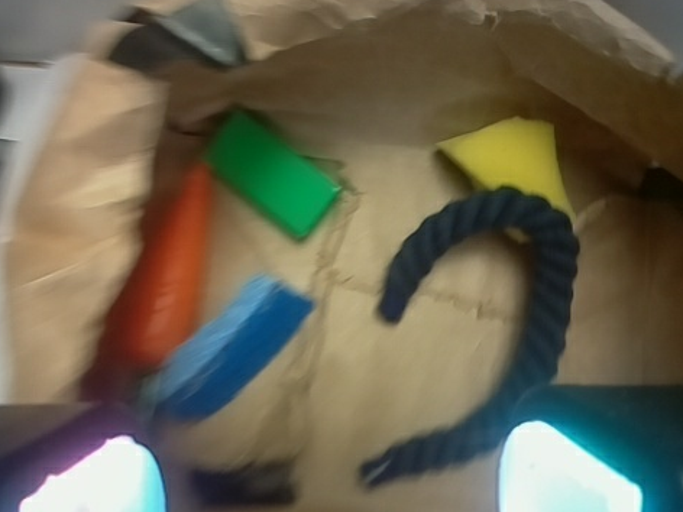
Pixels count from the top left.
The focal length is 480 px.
Which is farther away in this picture, pixel (295, 446) or pixel (646, 139)? pixel (295, 446)
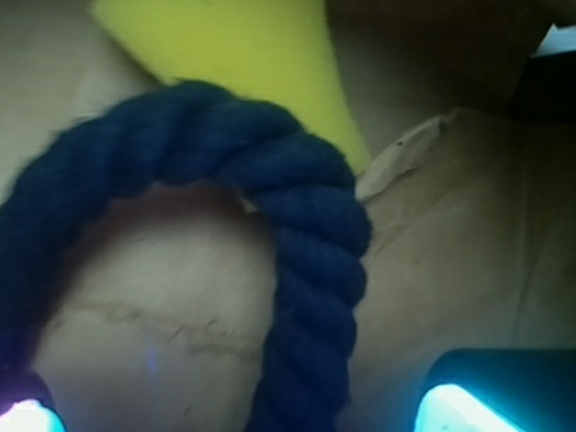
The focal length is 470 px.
Which is farther away in this picture, pixel (418, 85) or pixel (288, 41)? pixel (418, 85)
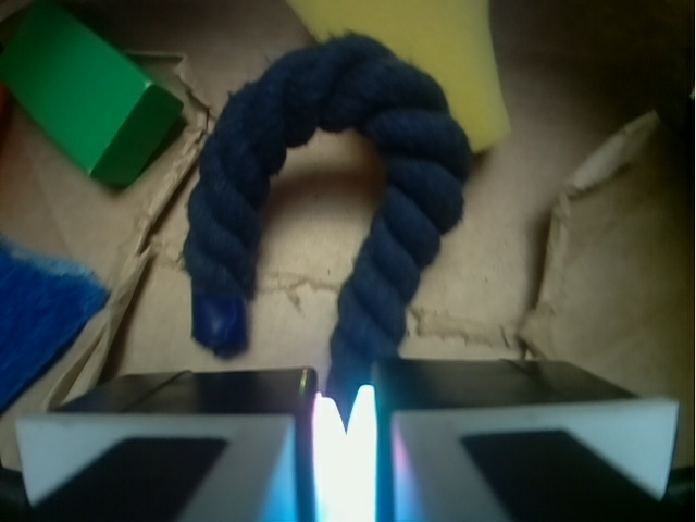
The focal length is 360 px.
Which is farther away in this picture, pixel (285, 323) or pixel (282, 69)? pixel (285, 323)
